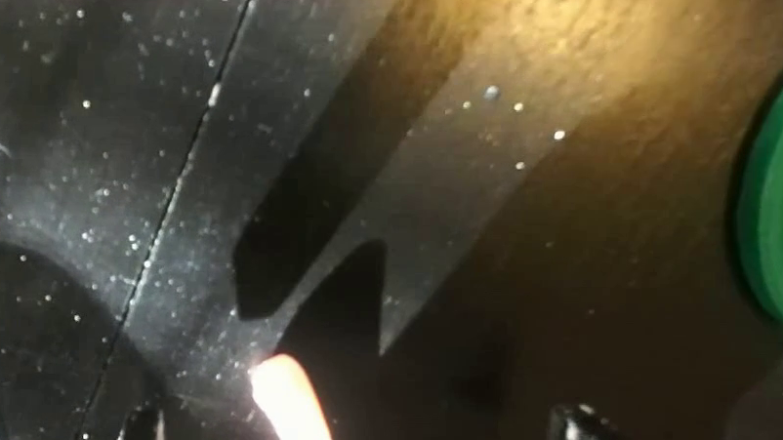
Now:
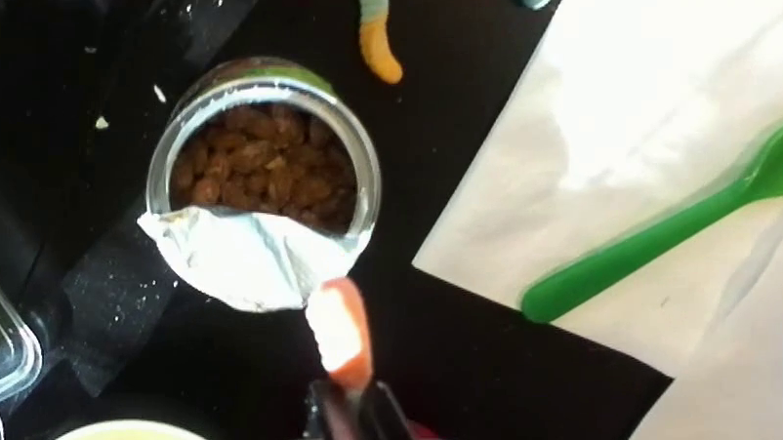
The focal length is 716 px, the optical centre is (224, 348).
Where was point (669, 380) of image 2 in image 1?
out of view
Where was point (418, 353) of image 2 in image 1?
out of view
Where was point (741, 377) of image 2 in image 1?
out of view
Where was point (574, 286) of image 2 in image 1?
out of view
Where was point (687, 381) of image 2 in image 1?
out of view
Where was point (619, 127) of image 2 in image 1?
out of view
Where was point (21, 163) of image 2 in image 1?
out of view
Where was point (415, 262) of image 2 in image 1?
out of view
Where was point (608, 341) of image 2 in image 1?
out of view
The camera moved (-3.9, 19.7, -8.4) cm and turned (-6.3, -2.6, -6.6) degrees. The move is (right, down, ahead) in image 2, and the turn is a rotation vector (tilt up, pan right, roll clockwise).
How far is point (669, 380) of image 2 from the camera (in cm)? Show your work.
In image 1: out of view, so can't triangulate
Depth by eye ≈ 36.5 cm
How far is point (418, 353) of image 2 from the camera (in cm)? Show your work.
In image 1: out of view, so can't triangulate
Depth by eye ≈ 36.2 cm
